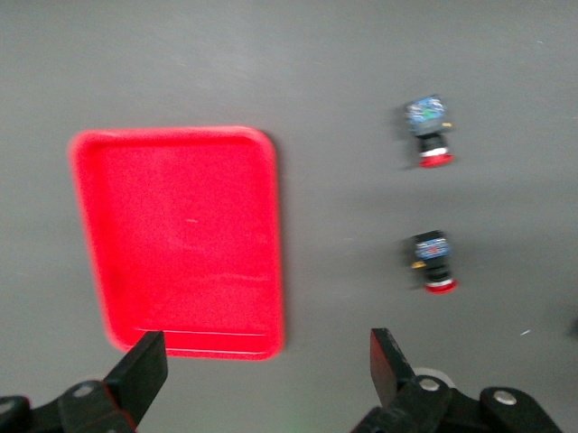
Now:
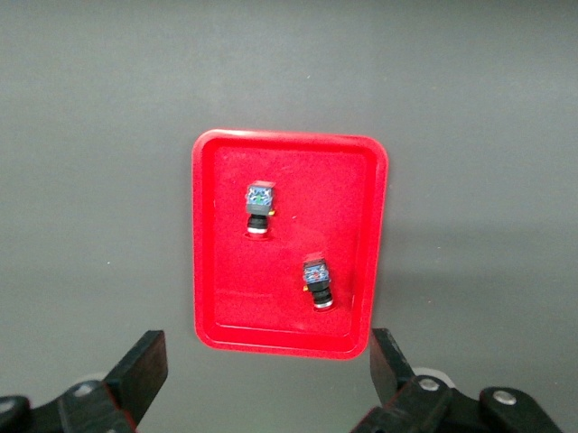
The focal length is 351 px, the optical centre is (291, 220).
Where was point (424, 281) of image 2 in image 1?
[336, 276]
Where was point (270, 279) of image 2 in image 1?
[176, 281]
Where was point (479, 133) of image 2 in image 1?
[374, 107]
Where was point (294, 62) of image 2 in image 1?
[161, 48]
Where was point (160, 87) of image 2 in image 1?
[30, 89]
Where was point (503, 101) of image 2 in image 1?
[397, 68]
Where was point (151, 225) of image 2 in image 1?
[50, 233]
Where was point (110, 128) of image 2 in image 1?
out of view
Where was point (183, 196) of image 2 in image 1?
[76, 202]
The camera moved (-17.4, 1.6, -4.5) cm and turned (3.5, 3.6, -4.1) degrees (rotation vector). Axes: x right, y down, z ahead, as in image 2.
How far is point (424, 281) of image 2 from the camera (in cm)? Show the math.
Match in image 1: (336, 276)
Lens distortion: small
Without the rotation = (336, 276) rotated by (-3.5, -3.6, 4.1) degrees = (309, 300)
Disparity in x = 309 − 424 = -115 px
Pixels from centre = 309 − 291 = 18 px
Depth = (focal length × move right − pixels from centre × move ahead) / disparity = (351 × (-17.4) − 18 × (-4.5)) / (-115) = (-6107.4 − (-81)) / (-115) = -6026.4 / (-115) = 52.4 cm
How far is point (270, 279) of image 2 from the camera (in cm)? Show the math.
Match in image 1: (176, 281)
Lens distortion: small
Without the rotation = (176, 281) rotated by (-3.5, -3.6, 4.1) degrees = (144, 296)
Disparity in x = 144 − 270 = -126 px
Pixels from centre = 144 − 291 = -147 px
Depth = (focal length × move right − pixels from centre × move ahead) / disparity = (351 × (-17.4) − (-147) × (-4.5)) / (-126) = (-6107.4 − 661.5) / (-126) = -6768.9 / (-126) = 53.7 cm
